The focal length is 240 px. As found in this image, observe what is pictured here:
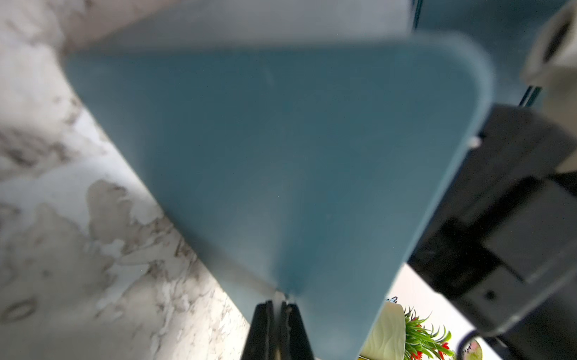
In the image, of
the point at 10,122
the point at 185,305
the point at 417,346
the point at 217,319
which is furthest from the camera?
the point at 417,346

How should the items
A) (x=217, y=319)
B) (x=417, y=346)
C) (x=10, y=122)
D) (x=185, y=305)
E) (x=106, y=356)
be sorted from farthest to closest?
1. (x=417, y=346)
2. (x=217, y=319)
3. (x=185, y=305)
4. (x=106, y=356)
5. (x=10, y=122)

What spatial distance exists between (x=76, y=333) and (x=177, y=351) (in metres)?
0.05

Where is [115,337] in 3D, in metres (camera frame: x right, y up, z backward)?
(-0.048, -0.041, -0.063)

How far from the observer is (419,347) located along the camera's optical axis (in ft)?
1.37

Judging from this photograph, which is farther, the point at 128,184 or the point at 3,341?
the point at 128,184

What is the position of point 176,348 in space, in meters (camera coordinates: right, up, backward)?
(-0.044, -0.061, -0.089)

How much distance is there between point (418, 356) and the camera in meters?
0.42

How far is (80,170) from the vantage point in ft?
0.16

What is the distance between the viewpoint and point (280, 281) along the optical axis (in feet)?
0.30

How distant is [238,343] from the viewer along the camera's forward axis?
14.9 cm

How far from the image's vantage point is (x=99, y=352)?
0.06 m

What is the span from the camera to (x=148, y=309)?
0.07 meters

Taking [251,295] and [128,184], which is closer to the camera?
[128,184]

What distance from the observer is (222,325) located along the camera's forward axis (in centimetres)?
12.4

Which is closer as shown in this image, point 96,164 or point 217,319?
point 96,164

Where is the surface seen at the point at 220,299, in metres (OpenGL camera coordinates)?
(-0.035, -0.057, -0.118)

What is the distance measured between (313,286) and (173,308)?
0.05m

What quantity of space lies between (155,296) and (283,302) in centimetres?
4.6

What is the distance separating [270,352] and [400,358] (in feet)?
1.48

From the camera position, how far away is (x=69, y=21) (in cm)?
4.4

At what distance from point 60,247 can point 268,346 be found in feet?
0.20
